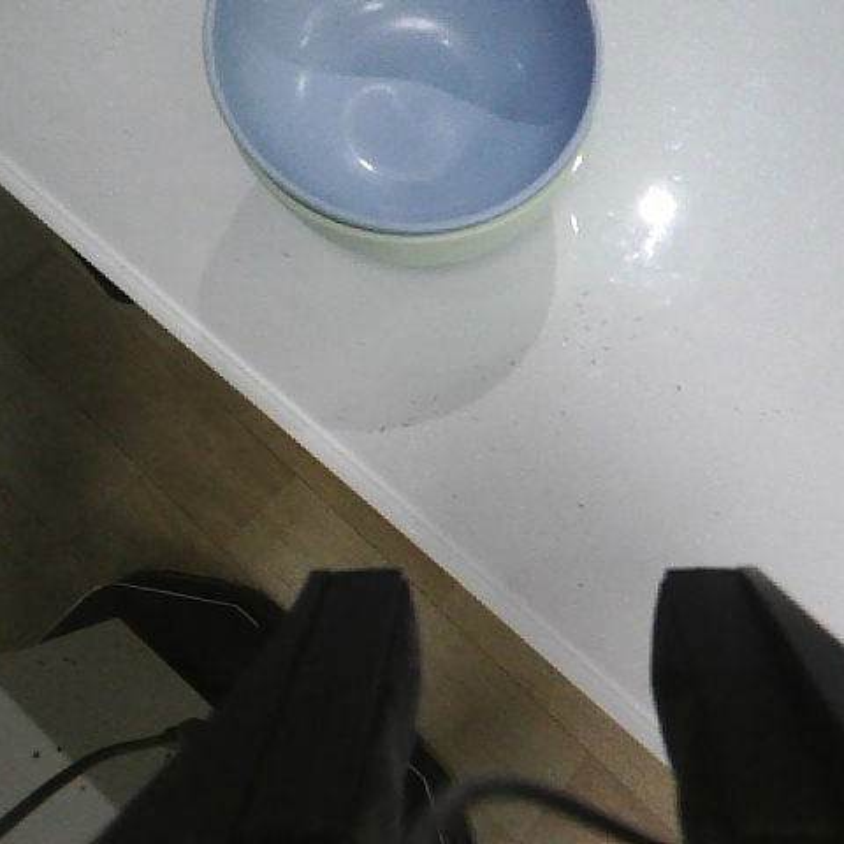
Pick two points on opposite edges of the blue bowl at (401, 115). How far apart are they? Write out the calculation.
True size ≈ 12.3 cm
Opposite edges: (224, 116), (588, 116)
Apparent size = 588 - 224 = 364 px
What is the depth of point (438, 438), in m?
0.330
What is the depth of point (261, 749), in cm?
7.7
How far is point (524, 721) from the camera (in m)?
1.089
